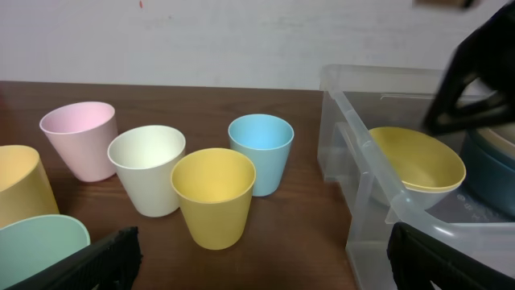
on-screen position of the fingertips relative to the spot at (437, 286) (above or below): above
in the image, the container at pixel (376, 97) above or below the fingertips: above
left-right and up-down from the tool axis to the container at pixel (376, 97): 16.2 cm right; 2.6 cm down
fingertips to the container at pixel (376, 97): 32.8 cm
